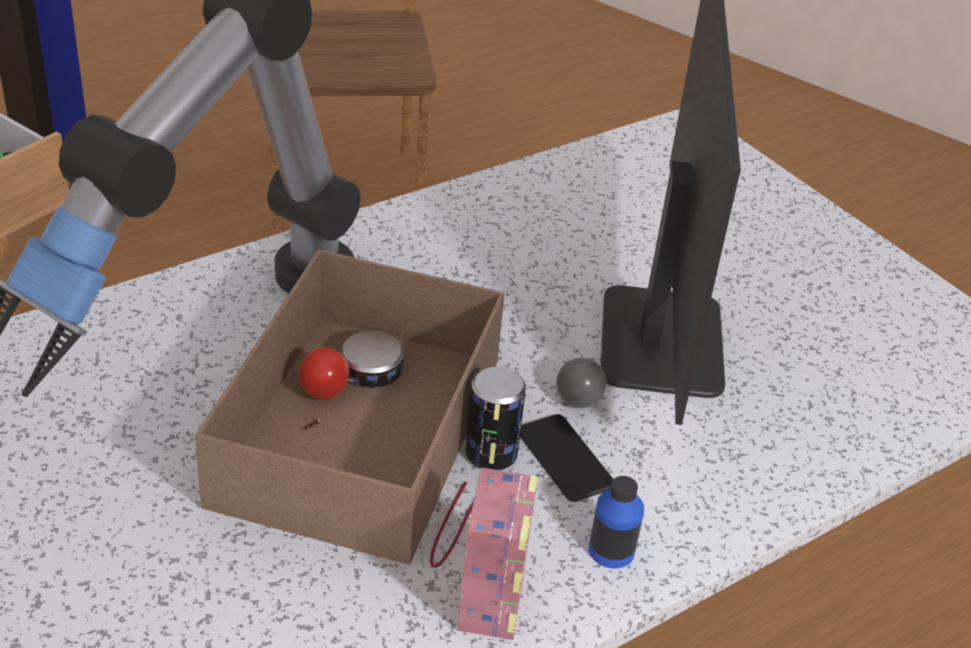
Next, the distance between the can seen at (373, 359) and point (325, 363). (in m) 0.08 m
Find which of the box seen at (496, 553) and point (278, 224) lies farther from the camera. point (278, 224)
Compute the depth difference, point (802, 26) minus the monitor seen at (684, 241). (in m) 2.68 m
The can seen at (373, 359) is how far from the camera? (in m) 1.75 m
Distance from camera: which is greater, point (879, 355) or point (548, 560)? point (879, 355)
What's the camera's distance to point (284, 321)? (in m) 1.70 m
Depth to point (325, 363), please. (in m) 1.69 m
Work out how far point (29, 536) is from the camera's viewpoint. (in m) 1.53 m
